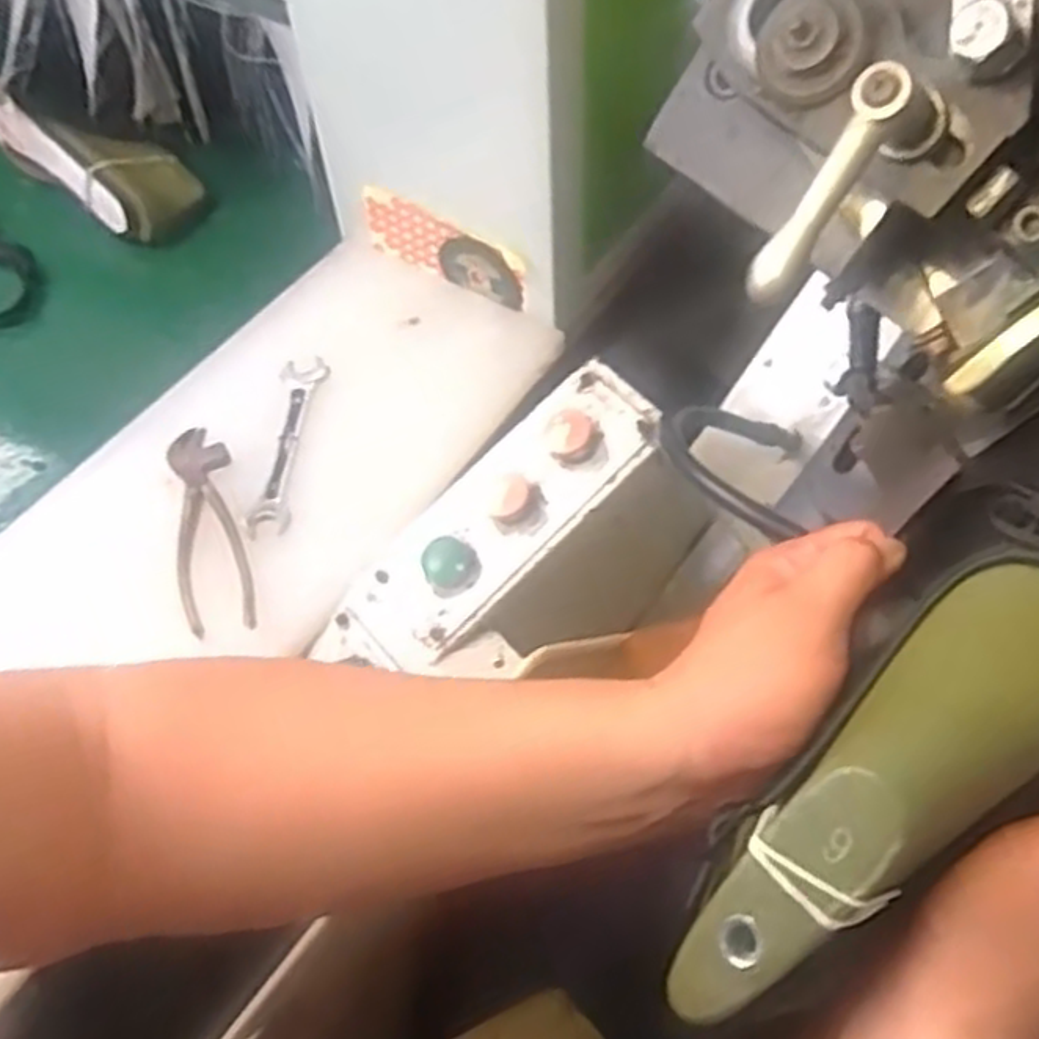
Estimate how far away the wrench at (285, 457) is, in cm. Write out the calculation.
Edge pixels: (303, 359), (255, 537)
Physical span parallel to the image plane ≈ 14.5 cm
Span in pixels = √((303 - 255)² + (537 - 359)²) = 184 px
Focal length ≈ 1040 px
Depth = focal length · physical span / span in pixels = 1040 · 14.5 / 184 = 82.0 cm
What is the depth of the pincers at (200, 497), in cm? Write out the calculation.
Edge pixels: (169, 446), (204, 635)
Physical span parallel to the image plane ≈ 14.4 cm
Span in pixels = √((204 - 169)² + (635 - 446)²) = 192 px
Depth = focal length · physical span / span in pixels = 1040 · 14.4 / 192 = 78.0 cm
